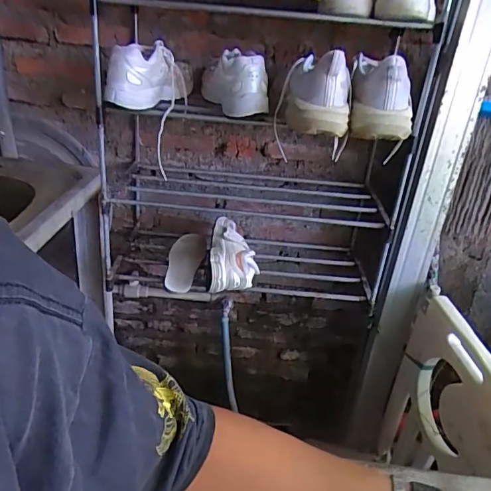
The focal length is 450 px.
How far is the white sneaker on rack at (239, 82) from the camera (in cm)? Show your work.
Edges: (235, 47), (235, 118)
True span: about 13.2 cm
Span in the image = 118 - 47 = 71 px
Depth = focal length * true span / span in the image = 450 * 13.2 / 71 = 83.7 cm
